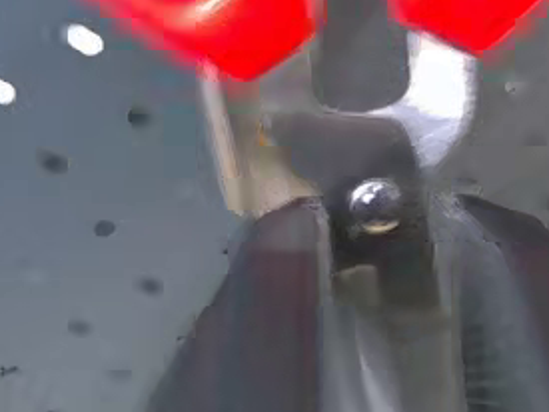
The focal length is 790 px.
From the lens, the point at <514, 229> is about eight centimetres away.
From the lens, the point at <86, 225> is about twenty-one centimetres away.
From the lens, the point at <538, 391> is about seven centimetres away.
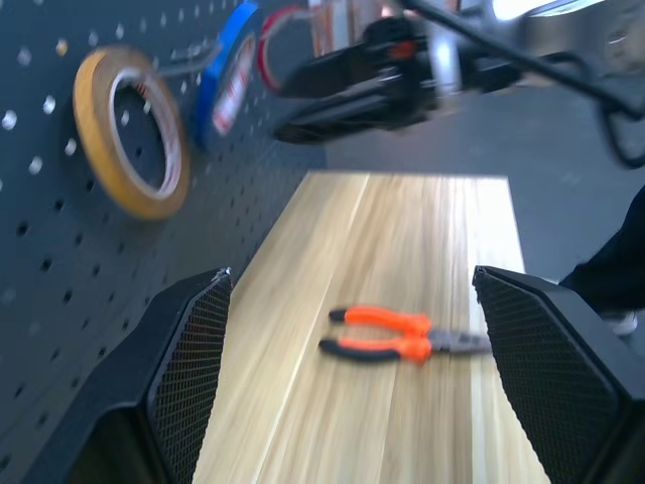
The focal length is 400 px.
From the lens, the point at <429, 401> is about twenty-nine centimetres away.
From the lens, the point at <382, 426> is about twenty-eight centimetres away.
From the lens, the point at <589, 445> is about six centimetres away.
